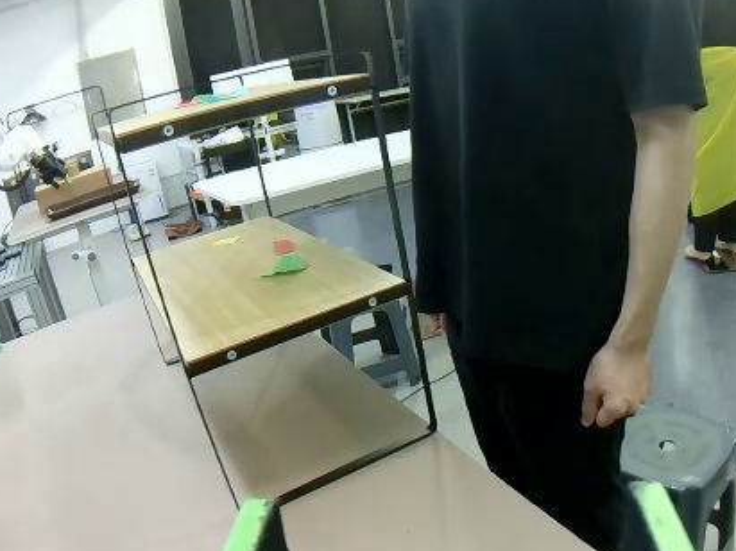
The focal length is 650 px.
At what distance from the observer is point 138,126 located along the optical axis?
0.435 meters

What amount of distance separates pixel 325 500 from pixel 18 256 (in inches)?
100.41

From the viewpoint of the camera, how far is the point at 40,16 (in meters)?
5.102

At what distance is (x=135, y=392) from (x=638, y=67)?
28.40 inches

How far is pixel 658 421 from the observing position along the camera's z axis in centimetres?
119.3

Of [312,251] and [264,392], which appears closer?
[312,251]

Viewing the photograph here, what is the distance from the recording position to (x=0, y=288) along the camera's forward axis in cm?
216.7

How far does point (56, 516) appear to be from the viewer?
0.588 meters

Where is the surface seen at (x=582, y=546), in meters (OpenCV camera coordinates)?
(0.159, 0.203, 0.434)

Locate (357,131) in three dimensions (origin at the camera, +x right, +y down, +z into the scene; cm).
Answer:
(-13.2, -157.5, 693.1)

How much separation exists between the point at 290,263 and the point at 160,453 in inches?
10.05

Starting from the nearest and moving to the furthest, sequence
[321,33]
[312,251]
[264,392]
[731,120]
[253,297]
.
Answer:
[253,297] < [312,251] < [264,392] < [731,120] < [321,33]

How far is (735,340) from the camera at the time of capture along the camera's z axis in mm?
2071

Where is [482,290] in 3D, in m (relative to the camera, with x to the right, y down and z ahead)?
(0.136, 0.018, 0.757)

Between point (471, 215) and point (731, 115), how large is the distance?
6.707ft

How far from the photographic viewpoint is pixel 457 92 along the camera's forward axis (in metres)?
0.722

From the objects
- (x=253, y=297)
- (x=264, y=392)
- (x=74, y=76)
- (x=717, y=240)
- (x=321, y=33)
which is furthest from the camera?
(x=321, y=33)

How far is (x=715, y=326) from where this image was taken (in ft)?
7.238

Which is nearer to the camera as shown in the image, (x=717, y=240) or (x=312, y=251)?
(x=312, y=251)

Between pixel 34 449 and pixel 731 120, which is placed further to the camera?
pixel 731 120

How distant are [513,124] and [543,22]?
0.374ft

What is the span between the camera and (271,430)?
2.233 ft

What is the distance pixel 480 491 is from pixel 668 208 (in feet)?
1.082
